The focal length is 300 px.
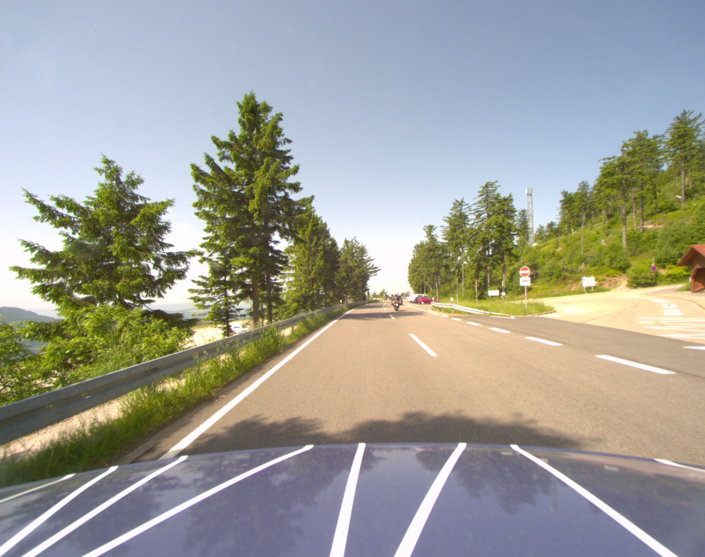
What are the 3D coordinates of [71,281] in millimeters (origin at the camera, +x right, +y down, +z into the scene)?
(-7804, 101, 8564)

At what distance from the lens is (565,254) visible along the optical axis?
65.5 metres

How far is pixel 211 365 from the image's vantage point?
5398mm

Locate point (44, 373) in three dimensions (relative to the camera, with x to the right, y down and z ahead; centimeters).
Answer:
(-755, 235, 745)

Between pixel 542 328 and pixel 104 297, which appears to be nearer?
pixel 104 297

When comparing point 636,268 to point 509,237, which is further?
point 509,237

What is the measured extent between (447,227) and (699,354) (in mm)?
70234

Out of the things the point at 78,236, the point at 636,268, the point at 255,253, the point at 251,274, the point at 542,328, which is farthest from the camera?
the point at 636,268

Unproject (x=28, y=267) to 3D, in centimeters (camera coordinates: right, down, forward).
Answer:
(-835, -26, 801)

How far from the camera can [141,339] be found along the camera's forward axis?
7744 mm

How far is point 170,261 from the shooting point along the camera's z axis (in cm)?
1018

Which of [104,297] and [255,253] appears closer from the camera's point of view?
[104,297]

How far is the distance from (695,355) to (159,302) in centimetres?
1421

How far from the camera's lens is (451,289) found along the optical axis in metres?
75.1

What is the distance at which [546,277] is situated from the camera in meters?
46.2

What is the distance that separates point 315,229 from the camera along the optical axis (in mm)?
38621

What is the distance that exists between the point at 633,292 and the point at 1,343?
47562mm

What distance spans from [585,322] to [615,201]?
4730 cm

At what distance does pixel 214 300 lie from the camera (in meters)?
17.7

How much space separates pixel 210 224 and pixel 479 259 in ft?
147

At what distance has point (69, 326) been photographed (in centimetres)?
829

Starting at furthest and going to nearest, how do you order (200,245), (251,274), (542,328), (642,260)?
(642,260)
(200,245)
(251,274)
(542,328)

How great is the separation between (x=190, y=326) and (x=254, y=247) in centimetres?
794
